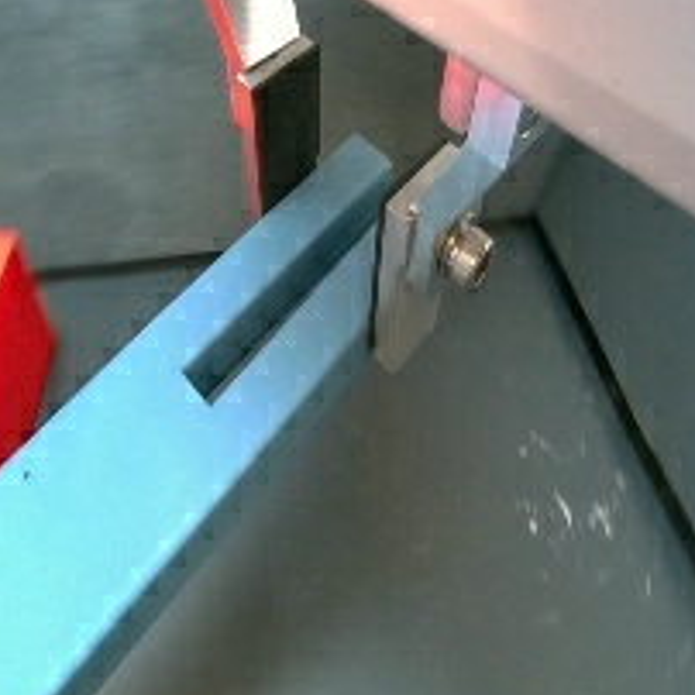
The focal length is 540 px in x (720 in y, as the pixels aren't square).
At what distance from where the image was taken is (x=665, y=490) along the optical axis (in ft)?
0.766

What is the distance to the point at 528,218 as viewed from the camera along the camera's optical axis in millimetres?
312

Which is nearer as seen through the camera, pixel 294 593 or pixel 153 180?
pixel 294 593

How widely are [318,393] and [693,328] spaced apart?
0.610 feet

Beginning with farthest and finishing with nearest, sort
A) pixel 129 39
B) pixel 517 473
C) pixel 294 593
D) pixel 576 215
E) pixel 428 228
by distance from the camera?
1. pixel 576 215
2. pixel 129 39
3. pixel 517 473
4. pixel 294 593
5. pixel 428 228

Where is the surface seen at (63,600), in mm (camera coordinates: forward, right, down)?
(100, -56, 37)

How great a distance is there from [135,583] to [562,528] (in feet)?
0.579

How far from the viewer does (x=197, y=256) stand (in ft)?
0.920

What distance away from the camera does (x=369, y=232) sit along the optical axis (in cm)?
14.9

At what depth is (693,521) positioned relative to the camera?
213 millimetres

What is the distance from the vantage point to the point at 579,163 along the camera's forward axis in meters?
0.298

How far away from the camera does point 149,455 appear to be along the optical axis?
116 millimetres

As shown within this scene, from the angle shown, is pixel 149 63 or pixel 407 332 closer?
pixel 407 332

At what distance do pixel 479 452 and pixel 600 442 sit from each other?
0.055m

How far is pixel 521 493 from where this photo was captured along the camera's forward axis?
0.228 metres

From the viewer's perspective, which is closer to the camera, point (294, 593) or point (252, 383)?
point (252, 383)

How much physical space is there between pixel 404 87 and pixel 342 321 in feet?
0.597

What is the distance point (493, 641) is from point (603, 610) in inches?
1.76

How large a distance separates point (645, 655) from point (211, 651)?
15.7 cm

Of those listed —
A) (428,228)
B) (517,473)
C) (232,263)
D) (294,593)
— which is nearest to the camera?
(428,228)

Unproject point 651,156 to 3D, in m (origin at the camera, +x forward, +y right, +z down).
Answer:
(0.067, 0.036, -0.017)

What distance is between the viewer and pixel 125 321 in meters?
0.262

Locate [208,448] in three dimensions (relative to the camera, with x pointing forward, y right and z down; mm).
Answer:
(118, -31, 17)
